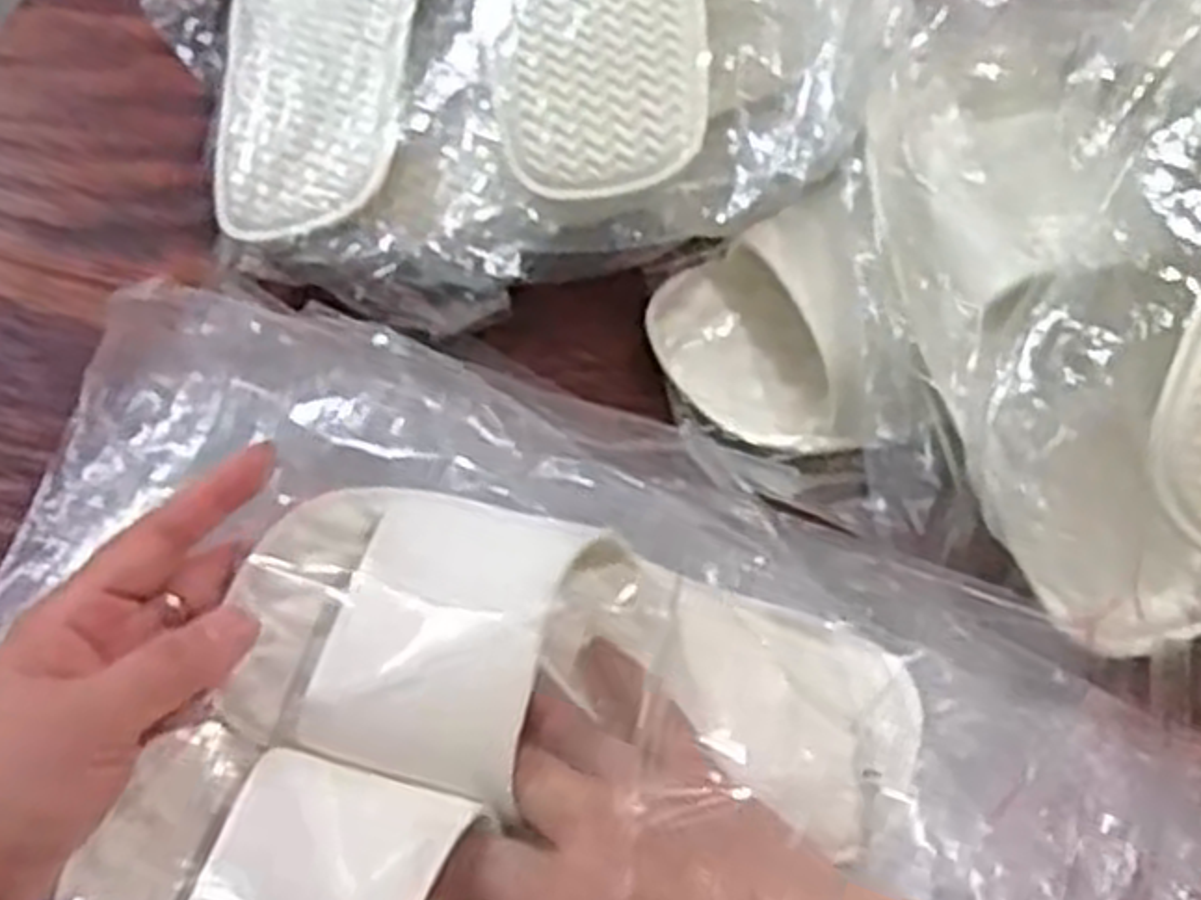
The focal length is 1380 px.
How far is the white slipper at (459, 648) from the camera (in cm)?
44.0
